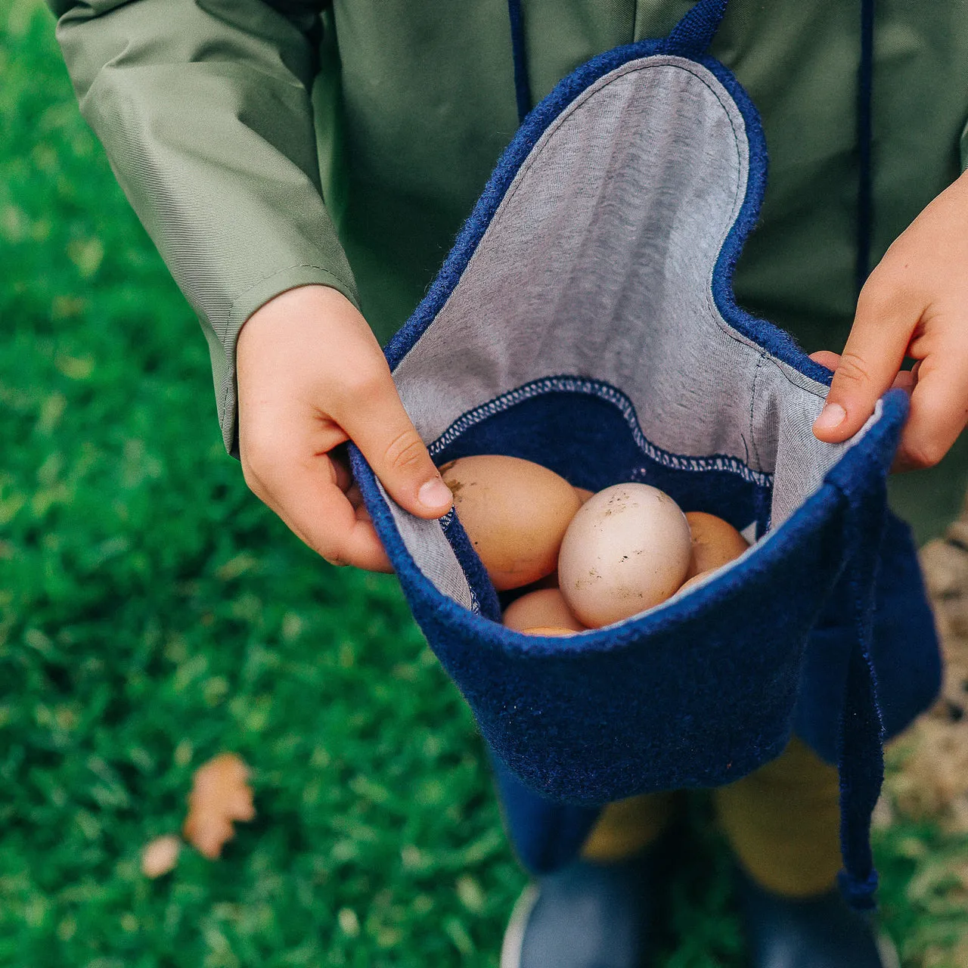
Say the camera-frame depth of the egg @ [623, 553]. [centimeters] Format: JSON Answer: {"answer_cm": 53.1}
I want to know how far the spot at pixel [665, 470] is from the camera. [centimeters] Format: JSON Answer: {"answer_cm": 58.8}
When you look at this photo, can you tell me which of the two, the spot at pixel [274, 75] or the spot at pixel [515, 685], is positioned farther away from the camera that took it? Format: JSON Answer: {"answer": "spot at pixel [274, 75]"}
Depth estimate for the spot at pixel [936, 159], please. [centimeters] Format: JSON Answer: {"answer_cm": 56.7}
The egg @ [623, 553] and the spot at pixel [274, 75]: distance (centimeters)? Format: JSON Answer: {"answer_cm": 21.7}
